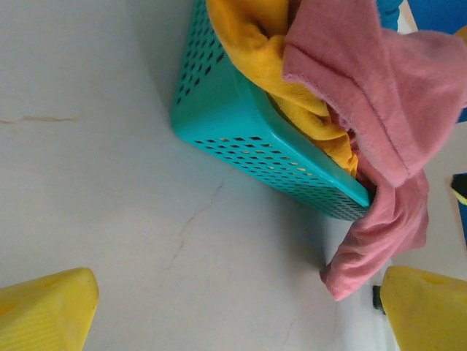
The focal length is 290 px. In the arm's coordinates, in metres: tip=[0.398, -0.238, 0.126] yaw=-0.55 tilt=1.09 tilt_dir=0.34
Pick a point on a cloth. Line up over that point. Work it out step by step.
Cloth: pixel (395, 88)
Spot straight below the gripper: (94, 276)
Error right in the picture ~ 0.025 m
Error up in the picture ~ 0.064 m
Picture right, in the arm's axes = (cos(yaw), sin(yaw)) = (cos(-0.55), sin(-0.55)) = (0.853, -0.523)
Picture up, in the arm's axes = (-sin(yaw), cos(yaw)) = (0.523, 0.853)
Move = error right * picture right + error up * picture up = 0.025 * (0.853, -0.523) + 0.064 * (0.523, 0.853) = (0.055, 0.042) m
Goal = tip + move = (0.398, -0.238) + (0.055, 0.042) = (0.453, -0.196) m
Distance to move = sqrt(0.055**2 + 0.042**2) = 0.069 m
Lined up to begin with (within 0.02 m)? 0.069 >= 0.02, so no
